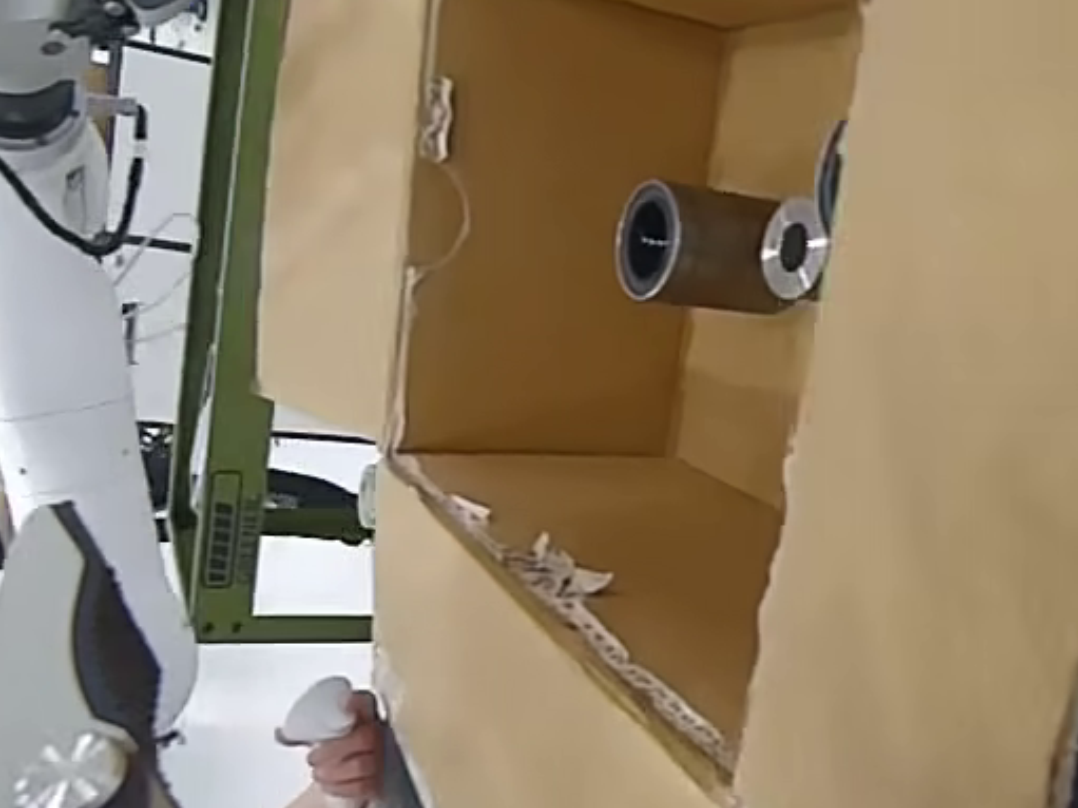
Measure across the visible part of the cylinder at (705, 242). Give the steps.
Actual size: about 4.8 cm
Opposite edges: (700, 306), (710, 190)
Size in the image = sqrt((710 - 700)^2 + (306 - 190)^2) = 116 px
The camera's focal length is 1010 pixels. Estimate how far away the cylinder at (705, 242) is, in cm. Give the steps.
Depth = focal length * actual size / size in the image = 1010 * 4.8 / 116 = 41.8 cm
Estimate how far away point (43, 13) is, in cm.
44.9
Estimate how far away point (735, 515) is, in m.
0.430
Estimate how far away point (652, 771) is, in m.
0.252
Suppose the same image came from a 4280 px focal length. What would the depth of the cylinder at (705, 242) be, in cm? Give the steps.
Depth = focal length * actual size / size in the image = 4280 * 4.8 / 116 = 177.1 cm
